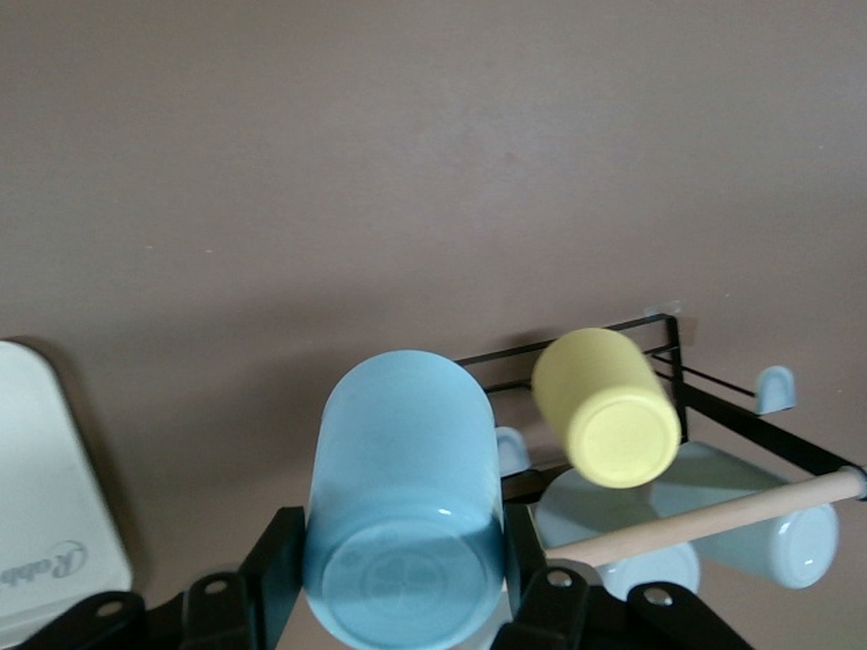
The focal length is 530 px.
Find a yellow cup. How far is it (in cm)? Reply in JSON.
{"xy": [606, 408], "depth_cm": 26.1}
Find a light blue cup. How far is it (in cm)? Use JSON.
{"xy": [408, 503], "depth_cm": 13.2}
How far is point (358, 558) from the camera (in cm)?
13.0
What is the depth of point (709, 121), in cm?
41.1
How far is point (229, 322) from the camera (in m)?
0.381
